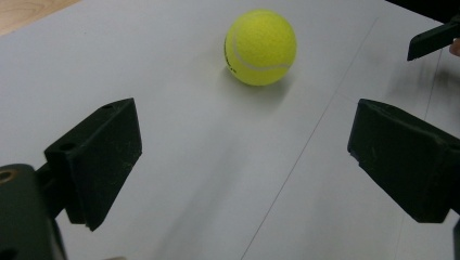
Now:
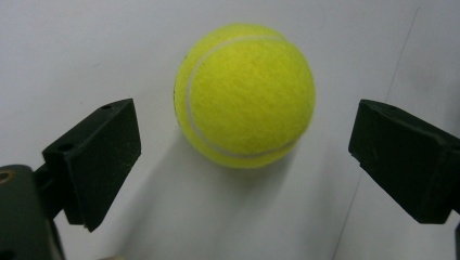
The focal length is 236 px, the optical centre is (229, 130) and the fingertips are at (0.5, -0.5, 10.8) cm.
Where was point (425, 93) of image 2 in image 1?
[375, 66]
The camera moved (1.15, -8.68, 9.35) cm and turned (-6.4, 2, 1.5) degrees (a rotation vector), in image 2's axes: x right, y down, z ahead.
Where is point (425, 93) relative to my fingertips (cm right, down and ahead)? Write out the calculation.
Match in image 1: (375, 66)
Lens distortion: small
With the camera's turn undone = (375, 66) rotated by (6.4, -2, -1.5) degrees = (367, 35)
Shift in x = 367 - 425 = -58 px
Pixels from centre = 367 - 229 = 138 px
Depth = (focal length * move right - pixels from centre * move ahead) / shift = (236 * 1.15 - 138 * 9.35) / (-58) = (271.4 - 1290.3) / (-58) = -1018.9 / (-58) = 17.6 cm
Right of the camera: about 14.8 cm
Down from the camera: about -2.8 cm
From the fingertips = (right, down, depth) - fingertips = (14.8, -2.8, 17.6) - (0.5, -0.5, 10.8) = (14.3, -2.3, 6.8) cm
Would the fingertips close on that exact spot? no
